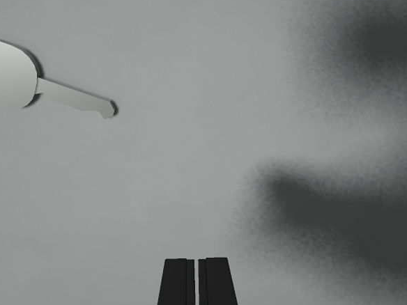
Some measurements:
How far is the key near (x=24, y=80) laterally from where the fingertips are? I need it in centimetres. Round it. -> That's 7 cm left.
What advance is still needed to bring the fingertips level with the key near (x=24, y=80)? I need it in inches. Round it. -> The key near (x=24, y=80) is 3 in ahead.
